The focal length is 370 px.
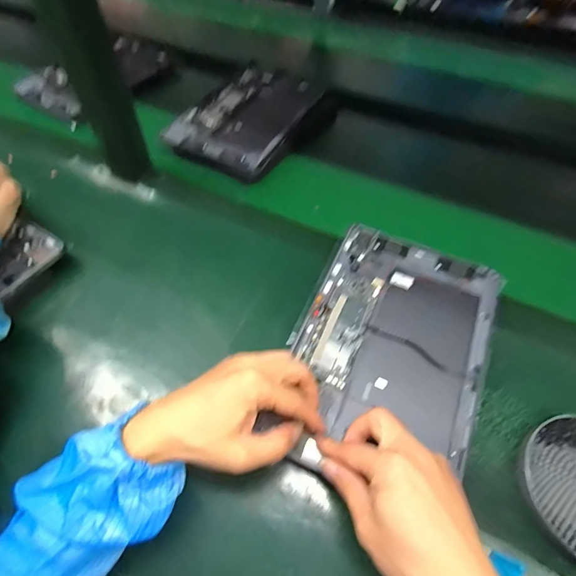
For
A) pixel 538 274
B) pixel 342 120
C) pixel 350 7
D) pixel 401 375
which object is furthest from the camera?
pixel 350 7

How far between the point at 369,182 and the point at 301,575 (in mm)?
458

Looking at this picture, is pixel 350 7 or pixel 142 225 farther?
pixel 350 7

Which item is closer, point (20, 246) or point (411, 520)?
point (411, 520)

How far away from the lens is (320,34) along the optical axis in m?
0.88

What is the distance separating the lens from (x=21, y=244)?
1.384 ft

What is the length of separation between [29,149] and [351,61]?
0.76 meters

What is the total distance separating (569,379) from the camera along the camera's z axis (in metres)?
0.35

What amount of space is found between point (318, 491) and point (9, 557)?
0.22m

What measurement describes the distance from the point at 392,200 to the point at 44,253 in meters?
0.46

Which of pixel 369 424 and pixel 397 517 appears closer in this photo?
pixel 397 517

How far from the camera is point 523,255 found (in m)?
0.49

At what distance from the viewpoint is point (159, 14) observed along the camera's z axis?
1185mm

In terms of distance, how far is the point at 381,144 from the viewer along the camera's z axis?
70.7 centimetres

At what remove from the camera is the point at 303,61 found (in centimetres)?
93.0

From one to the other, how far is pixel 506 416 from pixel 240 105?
1.846ft

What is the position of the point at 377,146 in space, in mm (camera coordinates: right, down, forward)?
(175, -276, 711)

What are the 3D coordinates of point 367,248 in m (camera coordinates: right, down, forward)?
(0.090, -0.044, 0.410)

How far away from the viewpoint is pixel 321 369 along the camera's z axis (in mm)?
336

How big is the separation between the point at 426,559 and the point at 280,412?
0.12 metres

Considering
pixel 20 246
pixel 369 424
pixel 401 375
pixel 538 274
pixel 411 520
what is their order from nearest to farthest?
pixel 411 520, pixel 369 424, pixel 401 375, pixel 20 246, pixel 538 274

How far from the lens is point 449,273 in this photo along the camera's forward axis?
1.284 ft

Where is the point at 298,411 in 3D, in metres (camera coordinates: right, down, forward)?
(0.008, 0.093, 0.276)
